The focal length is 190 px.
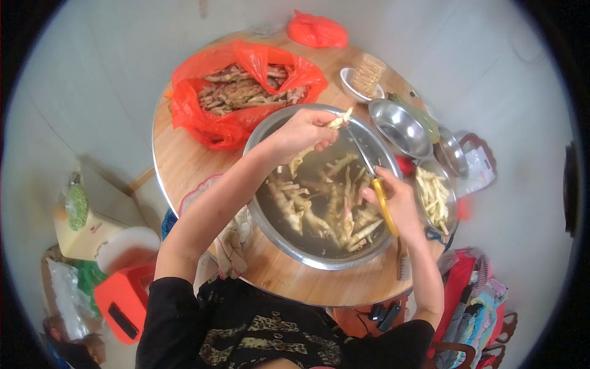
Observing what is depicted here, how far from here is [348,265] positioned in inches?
12.14

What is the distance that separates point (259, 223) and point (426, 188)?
1.673 feet

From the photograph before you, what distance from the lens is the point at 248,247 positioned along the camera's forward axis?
0.382m

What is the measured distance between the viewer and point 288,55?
403mm

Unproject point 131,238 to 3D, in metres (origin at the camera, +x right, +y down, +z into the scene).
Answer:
(-0.621, 0.198, 0.537)

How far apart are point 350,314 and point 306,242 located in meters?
0.582

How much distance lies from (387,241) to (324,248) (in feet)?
0.456

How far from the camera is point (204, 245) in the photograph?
0.267 metres

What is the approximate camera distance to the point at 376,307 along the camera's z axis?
67.2 cm

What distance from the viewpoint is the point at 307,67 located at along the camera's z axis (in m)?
0.408

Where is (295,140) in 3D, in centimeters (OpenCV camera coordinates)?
(1.1, -6.9, 27.1)

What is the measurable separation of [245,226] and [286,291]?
0.557ft

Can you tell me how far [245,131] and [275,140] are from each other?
6.36 inches

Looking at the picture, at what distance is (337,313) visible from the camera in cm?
64.9

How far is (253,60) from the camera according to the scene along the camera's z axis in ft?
1.213

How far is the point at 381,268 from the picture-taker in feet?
1.410

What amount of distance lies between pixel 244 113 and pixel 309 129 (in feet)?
0.650

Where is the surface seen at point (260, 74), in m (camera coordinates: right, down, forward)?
(-0.068, -0.275, 0.395)
